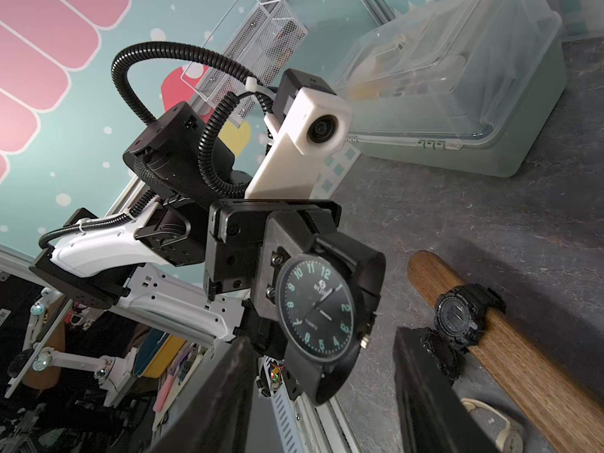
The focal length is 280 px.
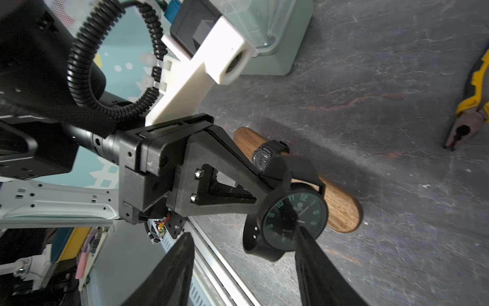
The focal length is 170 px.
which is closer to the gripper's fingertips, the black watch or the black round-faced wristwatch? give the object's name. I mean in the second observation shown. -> The black round-faced wristwatch.
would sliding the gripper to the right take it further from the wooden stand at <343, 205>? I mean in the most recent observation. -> No.
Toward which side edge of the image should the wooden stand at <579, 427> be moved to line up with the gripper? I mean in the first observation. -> Left.
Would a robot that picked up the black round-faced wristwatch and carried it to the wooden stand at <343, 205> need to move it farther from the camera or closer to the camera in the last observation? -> Farther.
